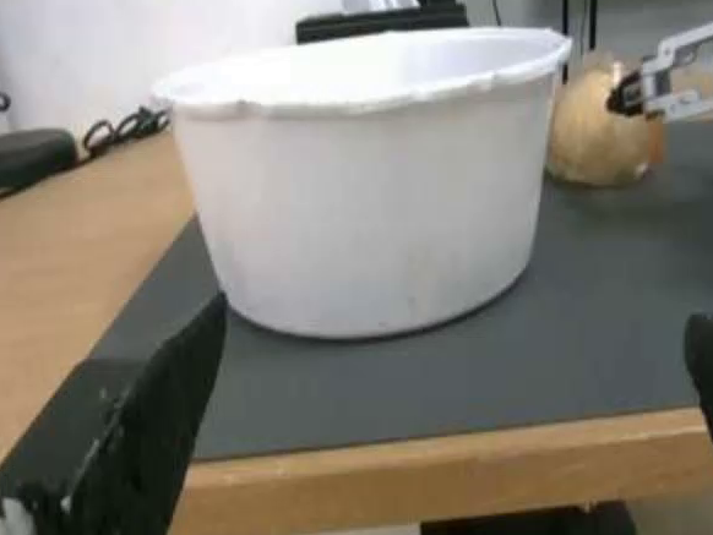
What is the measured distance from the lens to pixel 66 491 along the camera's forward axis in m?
0.08

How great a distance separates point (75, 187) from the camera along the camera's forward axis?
66.2 centimetres

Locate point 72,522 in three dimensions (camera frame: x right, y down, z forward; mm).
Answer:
(-38, 26, 81)

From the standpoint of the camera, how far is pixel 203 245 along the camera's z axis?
1.496 feet

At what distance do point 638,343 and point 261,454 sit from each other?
7.25 inches

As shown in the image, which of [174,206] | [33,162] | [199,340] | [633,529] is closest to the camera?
[199,340]

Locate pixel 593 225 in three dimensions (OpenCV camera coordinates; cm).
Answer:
(16.4, -2.2, 40.2)

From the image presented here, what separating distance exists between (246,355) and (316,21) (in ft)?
1.61

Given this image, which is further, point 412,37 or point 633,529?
point 633,529

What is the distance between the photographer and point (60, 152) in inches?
28.53

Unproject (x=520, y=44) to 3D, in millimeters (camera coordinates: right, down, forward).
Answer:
(105, -106, 381)

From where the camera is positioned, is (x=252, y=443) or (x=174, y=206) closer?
(x=252, y=443)

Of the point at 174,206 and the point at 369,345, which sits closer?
the point at 369,345

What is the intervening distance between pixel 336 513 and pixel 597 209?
27.4cm

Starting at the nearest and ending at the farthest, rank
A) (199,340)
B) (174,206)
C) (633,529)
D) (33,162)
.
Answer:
1. (199,340)
2. (174,206)
3. (33,162)
4. (633,529)

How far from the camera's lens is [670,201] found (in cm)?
42.3

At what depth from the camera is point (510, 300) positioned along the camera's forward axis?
0.33 m

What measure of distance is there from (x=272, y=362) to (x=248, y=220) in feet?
0.18

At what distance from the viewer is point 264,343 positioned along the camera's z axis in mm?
324

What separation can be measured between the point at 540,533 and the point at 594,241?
3.220ft

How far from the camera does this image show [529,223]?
1.092 feet

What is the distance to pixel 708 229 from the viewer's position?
376 millimetres

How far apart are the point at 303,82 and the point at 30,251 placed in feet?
0.81
